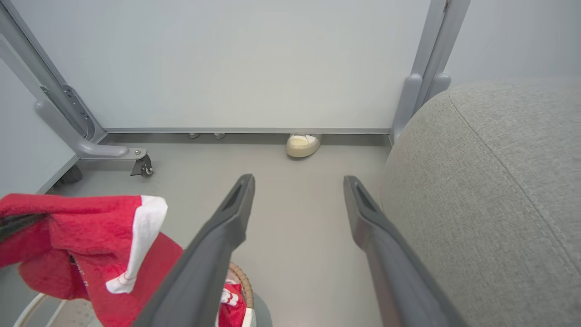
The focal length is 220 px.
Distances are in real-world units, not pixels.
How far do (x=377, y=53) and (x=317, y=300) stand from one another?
0.53m

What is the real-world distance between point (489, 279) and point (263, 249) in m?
0.40

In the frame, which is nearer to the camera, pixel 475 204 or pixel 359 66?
pixel 475 204

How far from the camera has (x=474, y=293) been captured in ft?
0.56

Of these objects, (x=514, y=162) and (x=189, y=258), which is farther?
(x=514, y=162)

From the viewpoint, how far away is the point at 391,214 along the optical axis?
34.8cm

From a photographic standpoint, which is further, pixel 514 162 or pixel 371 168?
pixel 371 168

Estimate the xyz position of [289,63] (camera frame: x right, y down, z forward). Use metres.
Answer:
(0.000, -0.236, 0.532)

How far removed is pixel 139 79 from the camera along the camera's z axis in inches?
23.44

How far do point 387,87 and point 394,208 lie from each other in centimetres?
34.3

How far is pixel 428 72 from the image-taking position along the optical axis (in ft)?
1.70

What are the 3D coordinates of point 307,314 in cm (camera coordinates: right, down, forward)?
(3.1, 27.0, 39.2)

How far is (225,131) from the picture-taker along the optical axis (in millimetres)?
692

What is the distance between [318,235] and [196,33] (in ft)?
1.76

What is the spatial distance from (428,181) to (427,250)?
7.5 cm

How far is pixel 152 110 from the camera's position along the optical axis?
26.03 inches

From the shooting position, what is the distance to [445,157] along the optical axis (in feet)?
0.79

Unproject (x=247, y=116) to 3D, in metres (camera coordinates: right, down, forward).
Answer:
(-0.122, -0.133, 0.646)

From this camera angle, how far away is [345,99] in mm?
582

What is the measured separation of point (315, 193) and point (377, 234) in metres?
0.51

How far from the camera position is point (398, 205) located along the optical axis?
0.32m

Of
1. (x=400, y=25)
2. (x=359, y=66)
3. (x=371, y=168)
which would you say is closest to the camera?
(x=400, y=25)

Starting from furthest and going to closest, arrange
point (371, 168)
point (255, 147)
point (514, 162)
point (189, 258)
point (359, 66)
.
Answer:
point (255, 147), point (371, 168), point (359, 66), point (514, 162), point (189, 258)
